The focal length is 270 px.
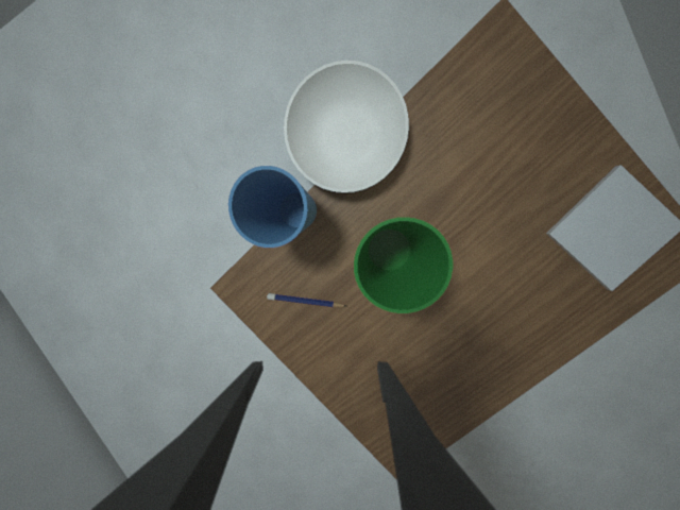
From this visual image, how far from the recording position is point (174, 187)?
0.338 m

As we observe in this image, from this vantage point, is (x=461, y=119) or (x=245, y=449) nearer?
(x=461, y=119)

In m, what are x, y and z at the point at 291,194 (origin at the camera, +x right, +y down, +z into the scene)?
(-0.057, -0.071, 0.324)

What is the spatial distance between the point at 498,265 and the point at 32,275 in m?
0.608

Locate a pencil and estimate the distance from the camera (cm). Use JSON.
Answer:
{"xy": [304, 301], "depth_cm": 33.8}

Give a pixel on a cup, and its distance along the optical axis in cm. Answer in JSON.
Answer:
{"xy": [403, 265], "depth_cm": 32.4}

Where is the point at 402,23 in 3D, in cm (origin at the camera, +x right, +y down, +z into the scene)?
(6.7, -24.9, 29.3)

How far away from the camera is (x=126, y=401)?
1.271 ft

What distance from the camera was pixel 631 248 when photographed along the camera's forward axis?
11.84 inches

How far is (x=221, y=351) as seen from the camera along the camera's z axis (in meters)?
0.365

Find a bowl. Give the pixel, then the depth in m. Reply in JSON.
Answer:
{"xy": [345, 125], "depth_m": 0.308}

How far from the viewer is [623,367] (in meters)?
0.326

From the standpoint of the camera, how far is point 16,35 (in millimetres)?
327

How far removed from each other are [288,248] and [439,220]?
0.184 metres

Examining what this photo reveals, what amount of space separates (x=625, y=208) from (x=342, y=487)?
0.490m

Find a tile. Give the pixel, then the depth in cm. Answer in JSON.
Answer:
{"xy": [615, 228], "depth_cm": 29.9}

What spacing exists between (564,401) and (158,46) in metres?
0.647

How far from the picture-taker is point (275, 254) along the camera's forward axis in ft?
1.115

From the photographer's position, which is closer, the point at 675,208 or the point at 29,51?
the point at 675,208

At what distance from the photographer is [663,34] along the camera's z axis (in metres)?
0.937
